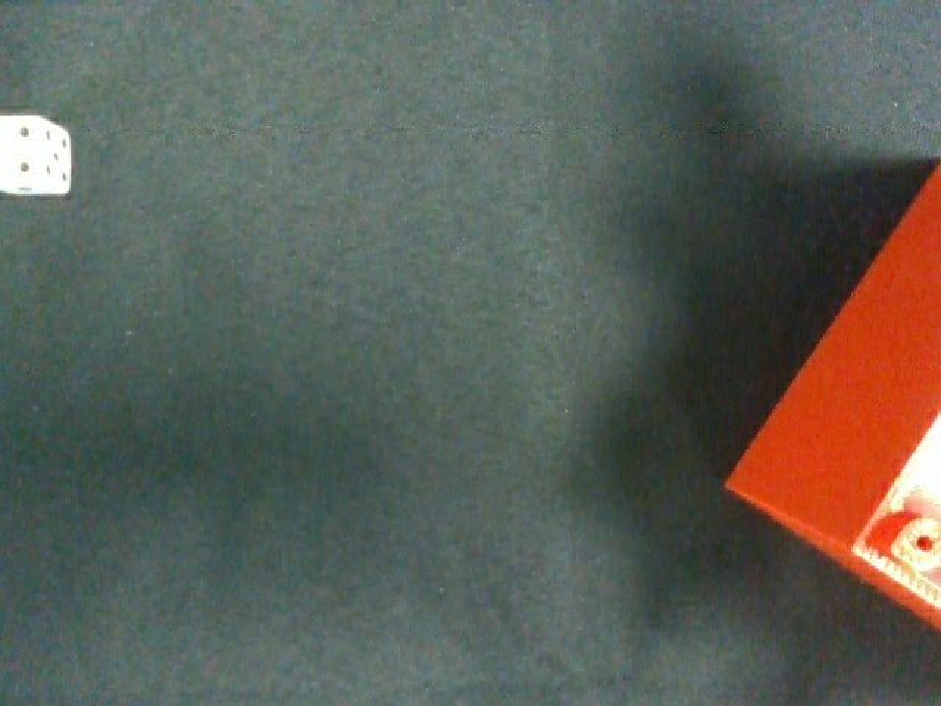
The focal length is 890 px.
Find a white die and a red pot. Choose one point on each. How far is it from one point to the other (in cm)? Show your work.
White die: at (33, 156), depth ≈ 21.8 cm
Red pot: at (844, 443), depth ≈ 17.9 cm
Gap in the image plane ≈ 19.2 cm
Depth gap = 21.8 − 17.9 = 3.9 cm
Distance = √(gap in the image plane² + depth gap²) = √(19.2² + 3.9²) = 19.6 cm
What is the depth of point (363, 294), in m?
0.231
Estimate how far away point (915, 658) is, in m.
0.227
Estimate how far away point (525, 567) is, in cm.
23.0
